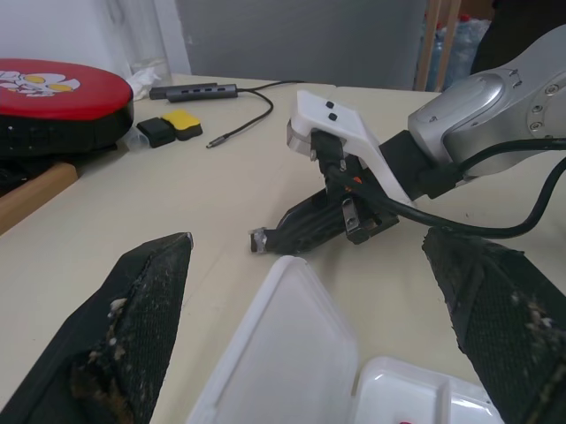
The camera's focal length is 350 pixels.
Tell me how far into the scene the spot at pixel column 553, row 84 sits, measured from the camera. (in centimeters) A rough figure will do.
18 centimeters.
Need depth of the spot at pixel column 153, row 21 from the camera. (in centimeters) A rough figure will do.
63 centimeters.
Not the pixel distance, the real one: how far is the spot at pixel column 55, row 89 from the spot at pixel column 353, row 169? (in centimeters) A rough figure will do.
39 centimeters.
